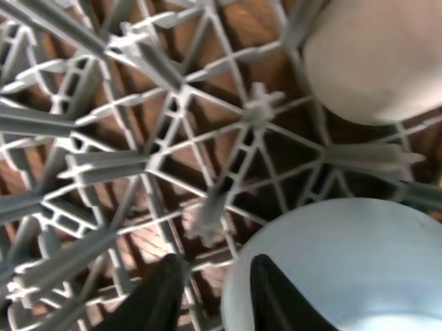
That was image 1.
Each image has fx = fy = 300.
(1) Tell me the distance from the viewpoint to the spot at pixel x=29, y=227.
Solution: Around 197 millimeters.
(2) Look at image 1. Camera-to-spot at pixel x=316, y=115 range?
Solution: Around 179 millimeters.
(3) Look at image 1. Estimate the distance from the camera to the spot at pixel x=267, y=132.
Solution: Around 182 millimeters.
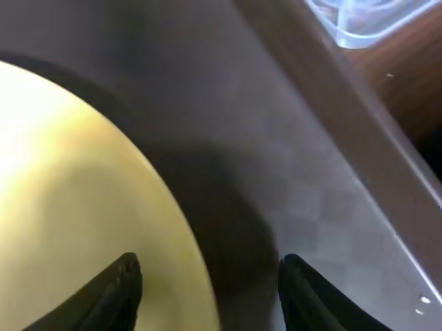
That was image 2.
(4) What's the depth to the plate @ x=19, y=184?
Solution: Around 94 millimeters.
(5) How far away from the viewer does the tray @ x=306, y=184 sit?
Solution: Around 106 millimeters.
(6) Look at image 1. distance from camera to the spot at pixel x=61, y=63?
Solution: Around 183 millimeters.
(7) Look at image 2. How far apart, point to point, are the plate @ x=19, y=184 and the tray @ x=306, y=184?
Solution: Around 96 millimeters.
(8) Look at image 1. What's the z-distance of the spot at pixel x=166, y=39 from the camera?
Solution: Around 182 millimeters.
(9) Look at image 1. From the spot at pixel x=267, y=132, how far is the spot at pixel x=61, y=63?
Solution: Around 135 millimeters.
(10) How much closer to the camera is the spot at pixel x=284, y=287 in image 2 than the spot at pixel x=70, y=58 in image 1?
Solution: 101 millimeters.
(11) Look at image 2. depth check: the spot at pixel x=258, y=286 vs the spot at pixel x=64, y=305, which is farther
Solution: The spot at pixel x=258, y=286.
